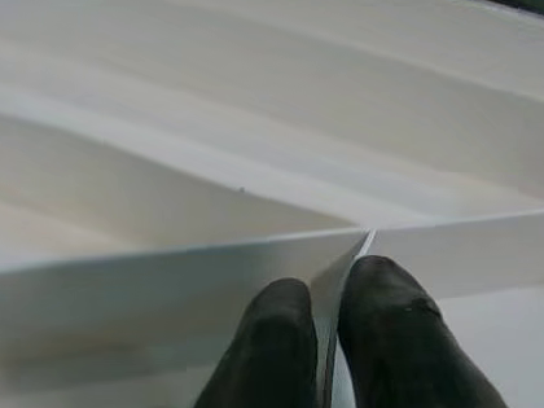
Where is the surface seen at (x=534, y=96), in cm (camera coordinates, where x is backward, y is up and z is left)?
(-18.8, 3.8, -9.3)

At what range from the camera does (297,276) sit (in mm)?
104

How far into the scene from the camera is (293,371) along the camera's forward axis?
66 mm

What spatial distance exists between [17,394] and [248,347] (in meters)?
0.07

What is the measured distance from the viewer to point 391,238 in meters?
0.11

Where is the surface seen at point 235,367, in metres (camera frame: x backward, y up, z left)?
(-0.067, -0.021, 0.005)

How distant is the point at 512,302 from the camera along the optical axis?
0.488 ft

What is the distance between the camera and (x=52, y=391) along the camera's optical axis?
114mm

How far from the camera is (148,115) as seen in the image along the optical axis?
0.641 ft

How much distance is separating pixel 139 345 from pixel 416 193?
0.12 m

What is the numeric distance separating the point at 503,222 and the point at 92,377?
0.10 meters

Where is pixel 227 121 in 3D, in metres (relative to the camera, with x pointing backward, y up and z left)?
(-0.206, 0.032, 0.017)

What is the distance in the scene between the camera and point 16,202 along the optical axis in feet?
0.52

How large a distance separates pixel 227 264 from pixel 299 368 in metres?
0.04

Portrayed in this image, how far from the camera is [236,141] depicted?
20.1cm

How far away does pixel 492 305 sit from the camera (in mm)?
147

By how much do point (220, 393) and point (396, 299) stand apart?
30 mm
